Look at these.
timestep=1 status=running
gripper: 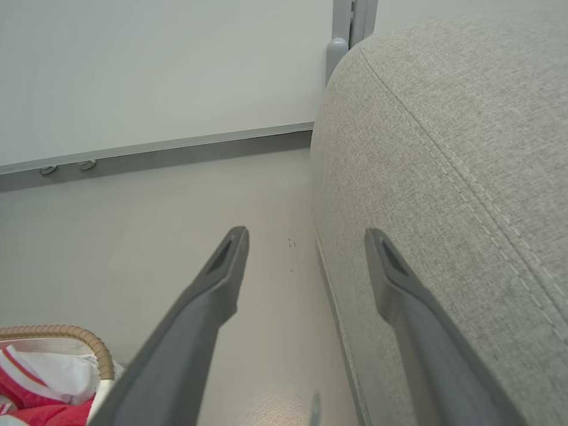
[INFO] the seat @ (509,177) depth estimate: 12.7 centimetres
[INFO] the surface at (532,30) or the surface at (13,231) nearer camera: the surface at (532,30)
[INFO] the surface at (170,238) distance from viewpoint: 53.6 centimetres
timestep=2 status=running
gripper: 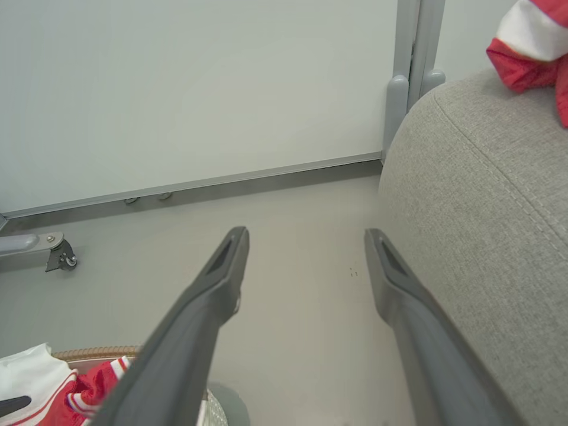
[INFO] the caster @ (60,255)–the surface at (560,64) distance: 81.2 centimetres
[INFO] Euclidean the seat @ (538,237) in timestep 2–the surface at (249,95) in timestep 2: 49.4 centimetres
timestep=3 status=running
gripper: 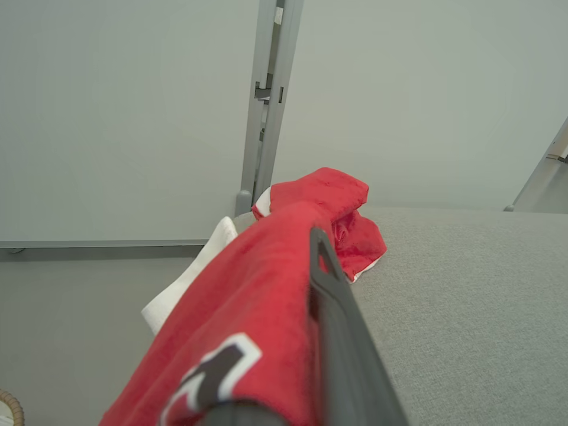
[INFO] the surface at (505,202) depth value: 103.5 centimetres
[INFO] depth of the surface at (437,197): 94.5 centimetres
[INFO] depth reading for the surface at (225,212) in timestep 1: 56.5 centimetres
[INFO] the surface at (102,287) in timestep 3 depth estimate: 70.4 centimetres
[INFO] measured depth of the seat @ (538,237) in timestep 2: 15.2 centimetres
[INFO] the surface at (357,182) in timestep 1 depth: 20.8 centimetres
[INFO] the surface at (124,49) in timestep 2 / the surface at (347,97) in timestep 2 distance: 39.2 centimetres
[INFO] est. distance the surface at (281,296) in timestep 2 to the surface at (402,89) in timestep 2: 43.6 centimetres
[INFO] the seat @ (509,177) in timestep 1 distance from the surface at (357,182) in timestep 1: 9.6 centimetres
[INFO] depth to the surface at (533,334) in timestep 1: 10.0 centimetres
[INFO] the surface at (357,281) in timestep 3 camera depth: 35.7 centimetres
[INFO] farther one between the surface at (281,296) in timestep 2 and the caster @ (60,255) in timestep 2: the caster @ (60,255) in timestep 2
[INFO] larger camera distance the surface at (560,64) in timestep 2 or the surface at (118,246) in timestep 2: the surface at (118,246) in timestep 2
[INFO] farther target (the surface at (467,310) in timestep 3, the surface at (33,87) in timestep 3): the surface at (33,87) in timestep 3
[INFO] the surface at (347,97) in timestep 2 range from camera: 54.7 centimetres
